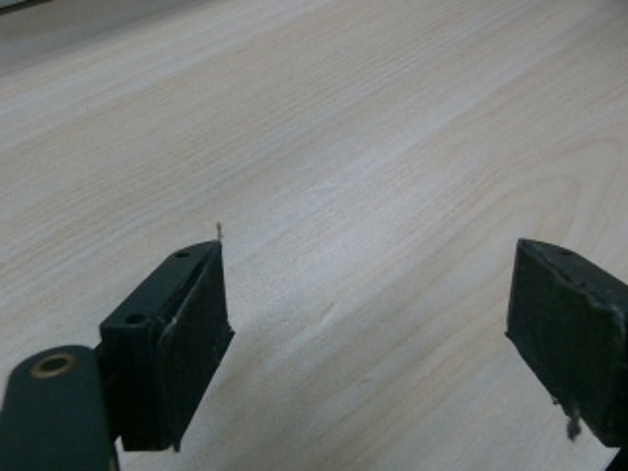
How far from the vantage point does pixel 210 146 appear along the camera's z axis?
151 millimetres

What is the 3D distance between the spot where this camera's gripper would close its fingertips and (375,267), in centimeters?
2.1

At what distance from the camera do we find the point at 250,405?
0.114m

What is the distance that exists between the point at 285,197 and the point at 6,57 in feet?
0.393

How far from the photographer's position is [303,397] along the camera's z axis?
0.116m

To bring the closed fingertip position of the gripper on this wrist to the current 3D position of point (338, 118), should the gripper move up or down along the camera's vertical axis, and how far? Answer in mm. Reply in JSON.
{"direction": "up", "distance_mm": 51}

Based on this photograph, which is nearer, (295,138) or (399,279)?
(399,279)

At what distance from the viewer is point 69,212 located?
137mm

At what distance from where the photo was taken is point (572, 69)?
0.589ft

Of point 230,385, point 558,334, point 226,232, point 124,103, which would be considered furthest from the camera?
point 124,103

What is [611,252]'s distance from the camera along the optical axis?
140 mm

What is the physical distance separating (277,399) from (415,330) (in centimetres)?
4.4

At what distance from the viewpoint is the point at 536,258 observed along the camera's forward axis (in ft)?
0.246

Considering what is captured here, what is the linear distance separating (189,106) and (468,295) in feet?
0.386

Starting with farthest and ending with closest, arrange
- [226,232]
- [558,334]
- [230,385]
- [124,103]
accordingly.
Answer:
[124,103] → [226,232] → [230,385] → [558,334]

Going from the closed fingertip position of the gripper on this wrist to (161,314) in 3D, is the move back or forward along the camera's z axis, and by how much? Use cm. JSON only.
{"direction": "back", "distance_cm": 4.4}

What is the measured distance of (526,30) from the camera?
0.620 feet

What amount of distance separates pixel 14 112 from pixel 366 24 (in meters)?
0.140

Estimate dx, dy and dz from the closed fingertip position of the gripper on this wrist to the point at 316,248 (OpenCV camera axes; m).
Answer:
(-0.014, -0.004, 0.023)

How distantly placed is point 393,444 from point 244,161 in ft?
0.327

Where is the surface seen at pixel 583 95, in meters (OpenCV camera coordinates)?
(0.114, -0.059, 0.173)

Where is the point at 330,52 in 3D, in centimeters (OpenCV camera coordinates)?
(0.7, -7.6, 17.5)

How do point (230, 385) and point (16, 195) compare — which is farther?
point (16, 195)

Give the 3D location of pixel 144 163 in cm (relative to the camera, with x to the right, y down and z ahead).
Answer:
(-5.7, -2.4, 14.7)

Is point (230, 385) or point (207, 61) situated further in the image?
point (207, 61)

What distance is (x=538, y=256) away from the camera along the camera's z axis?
0.246 ft

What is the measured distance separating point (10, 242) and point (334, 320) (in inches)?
3.94
